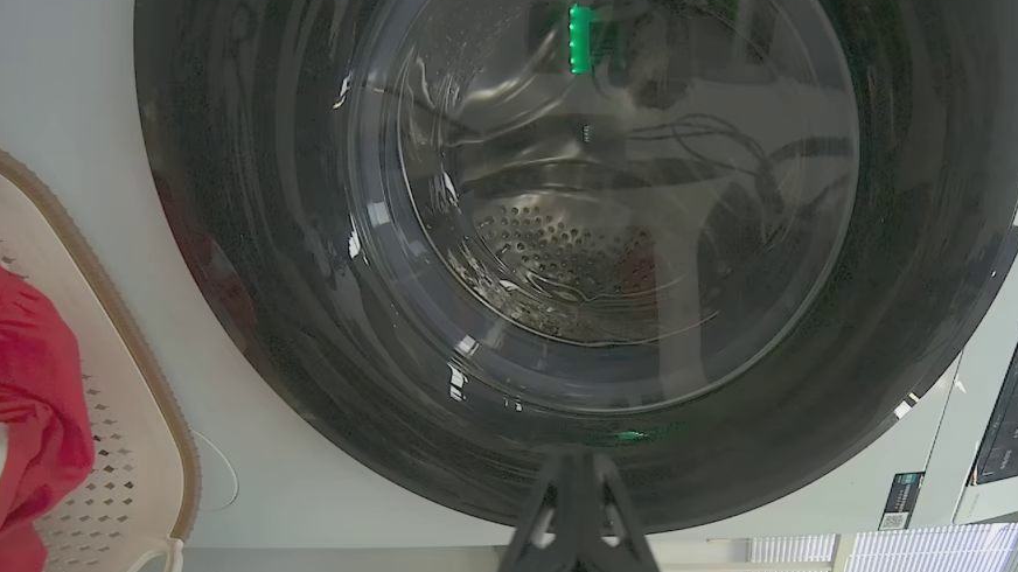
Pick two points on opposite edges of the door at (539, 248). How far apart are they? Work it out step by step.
Actual span ~ 48.3 cm
Endpoints: (179, 248), (1017, 248)
Span in the image = 1017 - 179 = 838 px
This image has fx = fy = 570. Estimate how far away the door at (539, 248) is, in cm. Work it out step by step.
Distance from the camera = focal length * actual span / span in the image = 570 * 48.3 / 838 = 32.9 cm
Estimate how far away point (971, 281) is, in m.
0.317
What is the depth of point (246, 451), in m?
0.457
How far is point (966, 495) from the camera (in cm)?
47.5
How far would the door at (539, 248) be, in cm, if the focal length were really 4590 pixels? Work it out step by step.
Distance from the camera = focal length * actual span / span in the image = 4590 * 48.3 / 838 = 264.6 cm
